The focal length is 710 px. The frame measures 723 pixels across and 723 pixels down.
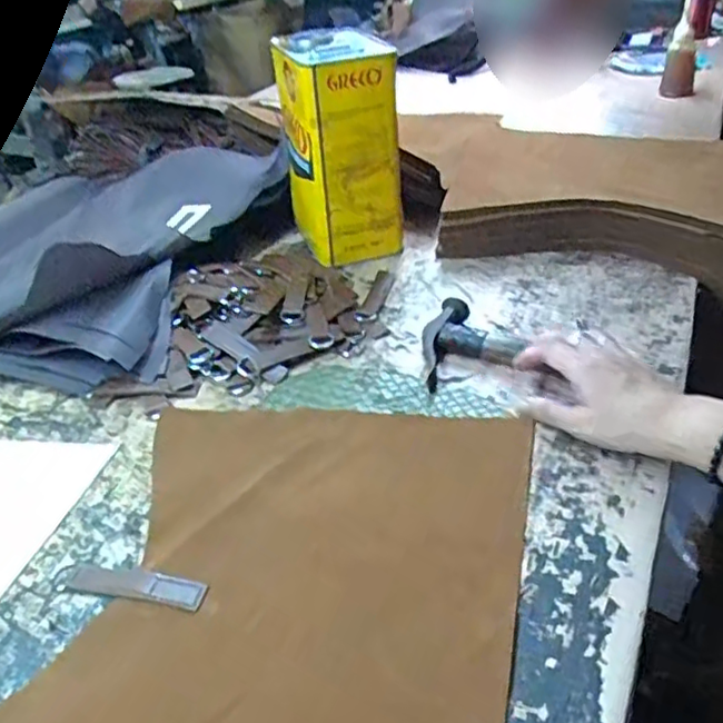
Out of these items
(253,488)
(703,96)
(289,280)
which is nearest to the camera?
(253,488)

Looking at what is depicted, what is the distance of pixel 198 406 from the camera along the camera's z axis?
2.085ft

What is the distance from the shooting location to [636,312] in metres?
0.719

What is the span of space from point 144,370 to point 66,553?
20.2 cm

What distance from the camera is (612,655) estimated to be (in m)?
0.407

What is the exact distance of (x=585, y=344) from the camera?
0.570 metres

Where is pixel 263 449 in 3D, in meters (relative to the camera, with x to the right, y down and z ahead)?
(-0.080, 0.072, 0.572)

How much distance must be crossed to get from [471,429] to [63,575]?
325mm

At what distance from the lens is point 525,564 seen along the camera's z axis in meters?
0.465

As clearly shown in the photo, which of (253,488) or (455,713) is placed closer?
(455,713)

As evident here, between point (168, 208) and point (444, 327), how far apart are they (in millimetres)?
460

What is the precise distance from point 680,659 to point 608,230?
49.2cm

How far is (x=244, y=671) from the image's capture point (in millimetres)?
409

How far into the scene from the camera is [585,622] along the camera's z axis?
42.6 centimetres

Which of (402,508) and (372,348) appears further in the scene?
(372,348)

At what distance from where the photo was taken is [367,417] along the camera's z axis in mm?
598

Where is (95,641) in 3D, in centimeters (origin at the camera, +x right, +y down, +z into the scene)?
(-16.6, 17.4, 43.9)

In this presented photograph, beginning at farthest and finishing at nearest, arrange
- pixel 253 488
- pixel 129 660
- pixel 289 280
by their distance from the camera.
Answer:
pixel 289 280 > pixel 253 488 > pixel 129 660

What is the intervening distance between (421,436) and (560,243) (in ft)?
1.240

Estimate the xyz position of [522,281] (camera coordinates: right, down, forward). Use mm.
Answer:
(180, -89, 793)

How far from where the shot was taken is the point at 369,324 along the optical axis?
73.0 centimetres

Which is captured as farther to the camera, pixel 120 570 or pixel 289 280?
pixel 289 280

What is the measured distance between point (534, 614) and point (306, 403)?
0.903ft
